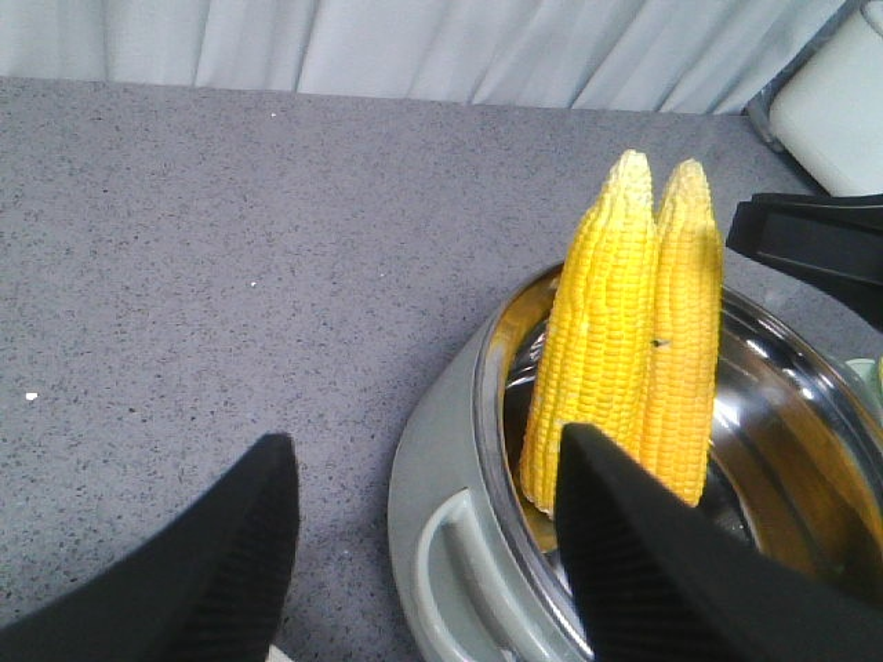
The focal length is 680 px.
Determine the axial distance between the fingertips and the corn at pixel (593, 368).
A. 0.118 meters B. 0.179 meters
B.
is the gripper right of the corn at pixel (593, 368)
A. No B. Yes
A.
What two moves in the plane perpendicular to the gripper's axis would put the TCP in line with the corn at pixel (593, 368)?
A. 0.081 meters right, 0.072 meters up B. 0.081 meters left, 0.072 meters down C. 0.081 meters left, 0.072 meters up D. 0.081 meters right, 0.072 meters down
D.
